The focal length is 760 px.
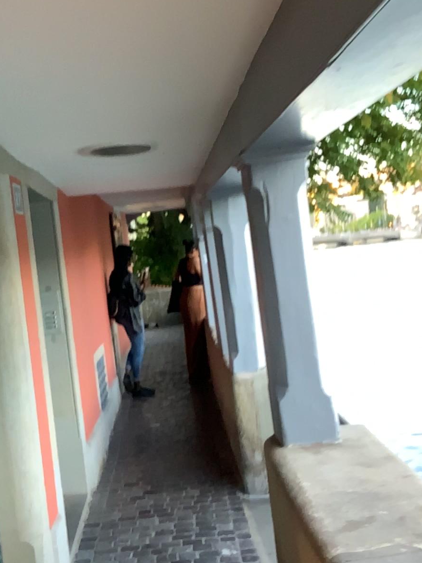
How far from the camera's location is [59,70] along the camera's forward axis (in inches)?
87.4

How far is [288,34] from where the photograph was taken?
1799mm

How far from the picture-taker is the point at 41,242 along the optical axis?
4259 millimetres

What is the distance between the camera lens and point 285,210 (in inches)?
114

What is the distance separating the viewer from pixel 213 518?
4.33 metres

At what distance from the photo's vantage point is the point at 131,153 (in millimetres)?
3804

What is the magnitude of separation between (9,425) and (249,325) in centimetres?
180

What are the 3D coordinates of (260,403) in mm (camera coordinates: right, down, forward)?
(297, 741, 4649)

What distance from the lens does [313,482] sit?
8.08 feet

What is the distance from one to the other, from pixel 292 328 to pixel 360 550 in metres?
1.16

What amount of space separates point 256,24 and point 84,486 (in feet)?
11.8

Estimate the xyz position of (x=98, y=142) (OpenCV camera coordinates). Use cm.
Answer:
(-51, -63, 343)

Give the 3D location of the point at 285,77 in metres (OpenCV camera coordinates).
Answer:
(0.18, -0.51, 1.91)

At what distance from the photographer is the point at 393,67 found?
1.64 metres

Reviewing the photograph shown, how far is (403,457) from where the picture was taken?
2.59 meters

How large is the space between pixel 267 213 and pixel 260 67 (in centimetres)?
84
